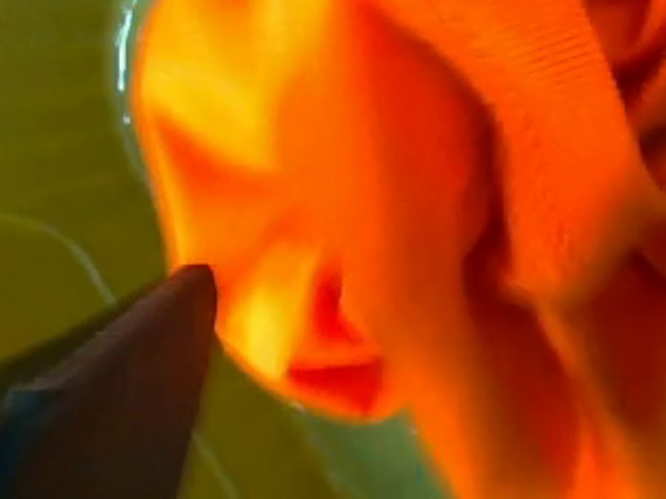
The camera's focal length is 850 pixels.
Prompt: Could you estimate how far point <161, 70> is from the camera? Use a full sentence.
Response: The distance between the lens and point <161, 70> is 16.7 centimeters.

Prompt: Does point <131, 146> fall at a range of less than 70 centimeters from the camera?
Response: yes

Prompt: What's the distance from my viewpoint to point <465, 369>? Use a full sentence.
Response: The camera depth at point <465, 369> is 12.9 centimeters.

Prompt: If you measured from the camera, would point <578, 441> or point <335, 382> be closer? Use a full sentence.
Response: From the camera's viewpoint, the closer of point <578, 441> and point <335, 382> is point <578, 441>.

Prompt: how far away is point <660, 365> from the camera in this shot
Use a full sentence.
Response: The distance from the camera to point <660, 365> is 14.7 centimeters.

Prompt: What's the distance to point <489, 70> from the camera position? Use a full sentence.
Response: Point <489, 70> sits 10.7 centimeters from the camera.

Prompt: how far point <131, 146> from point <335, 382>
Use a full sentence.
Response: Between point <131, 146> and point <335, 382>, the distance is 15.1 centimeters.

